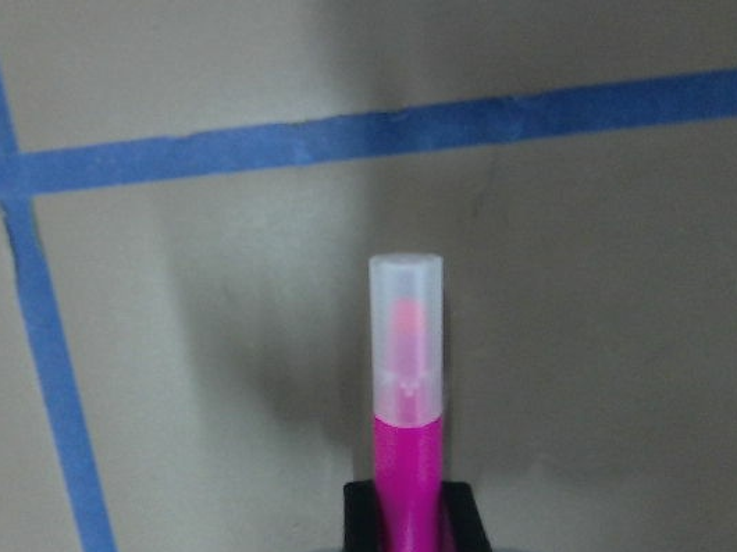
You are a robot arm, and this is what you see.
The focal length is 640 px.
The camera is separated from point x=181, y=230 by 15.6 cm.
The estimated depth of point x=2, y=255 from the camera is 16.0 cm.
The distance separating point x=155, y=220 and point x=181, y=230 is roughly 0.7 cm.
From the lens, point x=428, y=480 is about 14.3 cm away.
